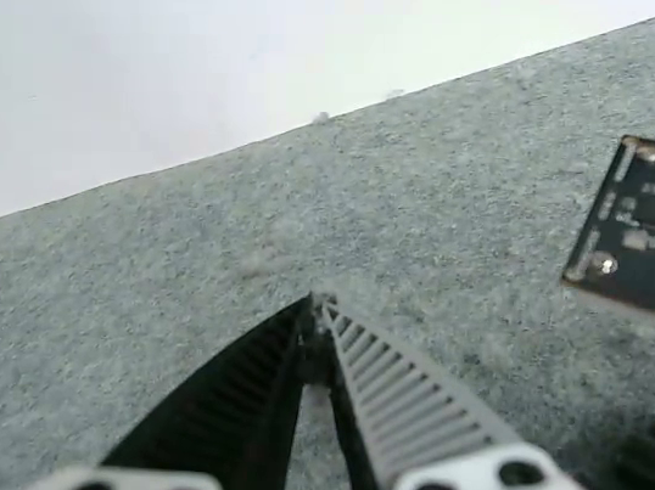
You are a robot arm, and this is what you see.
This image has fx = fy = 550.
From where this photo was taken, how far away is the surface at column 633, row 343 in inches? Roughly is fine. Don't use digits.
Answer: Eleven inches
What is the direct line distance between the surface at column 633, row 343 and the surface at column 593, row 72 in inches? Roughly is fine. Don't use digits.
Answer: Eleven inches
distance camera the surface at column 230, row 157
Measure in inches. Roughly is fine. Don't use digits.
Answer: Twenty-one inches
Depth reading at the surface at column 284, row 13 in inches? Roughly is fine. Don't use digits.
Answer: Eighteen inches
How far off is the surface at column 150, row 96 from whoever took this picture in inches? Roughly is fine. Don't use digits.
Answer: Twenty inches
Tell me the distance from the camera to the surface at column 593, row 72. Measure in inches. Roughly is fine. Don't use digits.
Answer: Eighteen inches
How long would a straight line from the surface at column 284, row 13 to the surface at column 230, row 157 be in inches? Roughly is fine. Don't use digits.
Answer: Six inches
